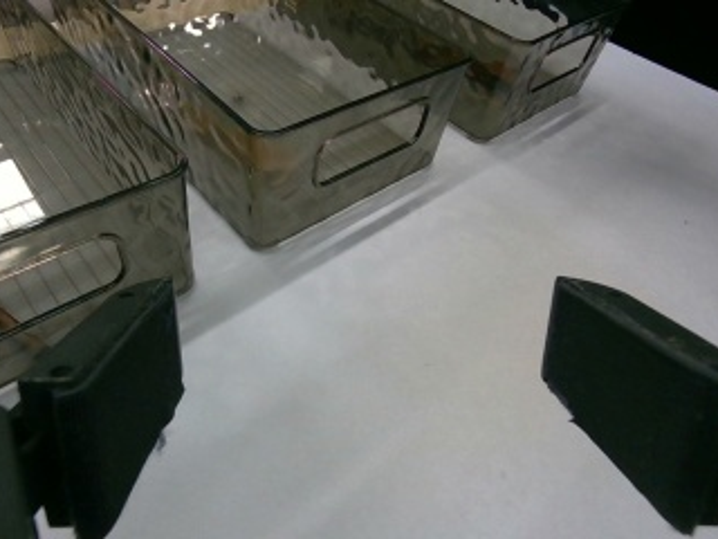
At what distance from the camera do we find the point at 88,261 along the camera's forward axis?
0.234m

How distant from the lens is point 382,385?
0.224 metres

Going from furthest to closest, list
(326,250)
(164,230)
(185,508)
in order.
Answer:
(326,250) > (164,230) > (185,508)

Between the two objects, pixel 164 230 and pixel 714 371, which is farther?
pixel 164 230

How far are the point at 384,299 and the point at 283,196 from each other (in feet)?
0.243

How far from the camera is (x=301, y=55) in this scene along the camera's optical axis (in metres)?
0.388

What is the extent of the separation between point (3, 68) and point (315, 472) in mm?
350

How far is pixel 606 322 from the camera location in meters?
0.083

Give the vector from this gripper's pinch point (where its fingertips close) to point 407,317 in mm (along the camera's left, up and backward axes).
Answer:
(-23, -17, -137)

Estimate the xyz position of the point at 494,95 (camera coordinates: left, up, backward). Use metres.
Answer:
(-0.092, 0.118, -0.337)

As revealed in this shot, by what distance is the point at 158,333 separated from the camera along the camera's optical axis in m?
0.084

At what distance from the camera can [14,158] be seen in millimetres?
272

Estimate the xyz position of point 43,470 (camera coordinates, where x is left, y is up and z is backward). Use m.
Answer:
(0.042, -0.027, -0.062)

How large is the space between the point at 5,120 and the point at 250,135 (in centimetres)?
19.9

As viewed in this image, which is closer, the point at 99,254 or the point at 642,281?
the point at 99,254

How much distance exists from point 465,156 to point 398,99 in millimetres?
113

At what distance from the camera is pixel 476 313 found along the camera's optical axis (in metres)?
0.260

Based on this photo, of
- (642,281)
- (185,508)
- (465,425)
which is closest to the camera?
(185,508)

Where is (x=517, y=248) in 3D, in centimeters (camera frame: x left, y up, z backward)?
(-9.4, 1.3, -29.8)

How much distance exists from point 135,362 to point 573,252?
0.928 ft

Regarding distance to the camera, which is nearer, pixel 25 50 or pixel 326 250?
pixel 326 250

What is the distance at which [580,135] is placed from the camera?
0.395 metres

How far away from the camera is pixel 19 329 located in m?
0.176

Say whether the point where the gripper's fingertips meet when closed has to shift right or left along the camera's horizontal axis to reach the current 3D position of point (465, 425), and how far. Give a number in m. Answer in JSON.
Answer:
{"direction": "right", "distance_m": 0.045}

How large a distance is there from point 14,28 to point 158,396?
32.7 centimetres

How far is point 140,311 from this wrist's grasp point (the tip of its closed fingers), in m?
0.051

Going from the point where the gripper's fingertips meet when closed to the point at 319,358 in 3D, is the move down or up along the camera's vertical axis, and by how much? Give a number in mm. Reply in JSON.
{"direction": "down", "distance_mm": 34}
